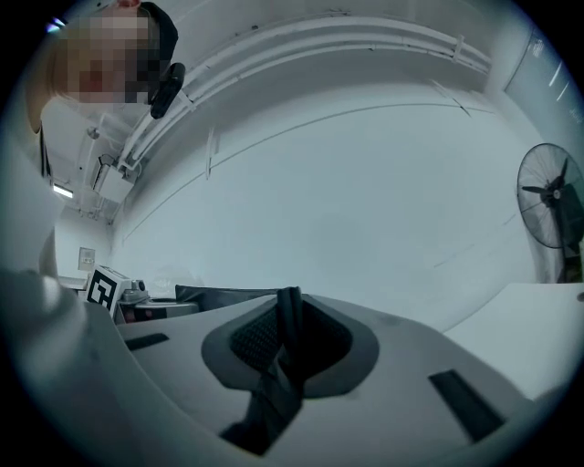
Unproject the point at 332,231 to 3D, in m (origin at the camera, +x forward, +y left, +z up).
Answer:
(0.674, -0.198, -0.007)

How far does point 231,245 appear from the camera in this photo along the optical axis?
0.821 meters

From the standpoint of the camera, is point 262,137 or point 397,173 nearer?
point 397,173

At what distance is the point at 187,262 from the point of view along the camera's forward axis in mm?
914

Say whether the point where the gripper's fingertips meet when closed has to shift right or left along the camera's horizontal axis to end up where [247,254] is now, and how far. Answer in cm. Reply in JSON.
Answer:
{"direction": "left", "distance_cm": 25.7}

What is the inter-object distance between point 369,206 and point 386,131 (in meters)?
0.602

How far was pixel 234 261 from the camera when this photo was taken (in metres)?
0.792

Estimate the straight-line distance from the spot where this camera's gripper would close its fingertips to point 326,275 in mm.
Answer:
577

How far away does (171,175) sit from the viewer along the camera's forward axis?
4.418 ft

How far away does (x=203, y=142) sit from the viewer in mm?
1268

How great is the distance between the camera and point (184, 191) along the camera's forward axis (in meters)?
1.127

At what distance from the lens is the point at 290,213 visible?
0.758 m

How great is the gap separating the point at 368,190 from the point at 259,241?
0.663 meters

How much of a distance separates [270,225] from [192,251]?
0.683 metres

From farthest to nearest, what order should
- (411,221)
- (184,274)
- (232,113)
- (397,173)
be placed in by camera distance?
(232,113) → (184,274) → (397,173) → (411,221)

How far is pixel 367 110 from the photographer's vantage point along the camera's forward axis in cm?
78.6

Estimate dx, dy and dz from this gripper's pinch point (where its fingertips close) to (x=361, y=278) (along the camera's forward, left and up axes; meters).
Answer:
(0.478, -0.328, -0.176)

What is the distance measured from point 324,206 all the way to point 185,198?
1252 mm

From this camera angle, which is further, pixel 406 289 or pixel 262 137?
pixel 262 137

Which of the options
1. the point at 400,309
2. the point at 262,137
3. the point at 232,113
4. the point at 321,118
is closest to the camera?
the point at 400,309

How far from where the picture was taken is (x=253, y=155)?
95.1cm

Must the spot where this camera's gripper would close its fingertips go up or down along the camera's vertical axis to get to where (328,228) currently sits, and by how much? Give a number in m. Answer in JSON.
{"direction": "up", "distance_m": 0.059}

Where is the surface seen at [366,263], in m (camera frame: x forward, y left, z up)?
(0.595, -0.345, -0.158)

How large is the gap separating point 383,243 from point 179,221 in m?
1.556

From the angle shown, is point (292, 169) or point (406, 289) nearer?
point (406, 289)

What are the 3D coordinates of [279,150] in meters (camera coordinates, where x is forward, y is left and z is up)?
(0.891, 0.094, 0.563)

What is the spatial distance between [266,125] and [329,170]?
0.766m
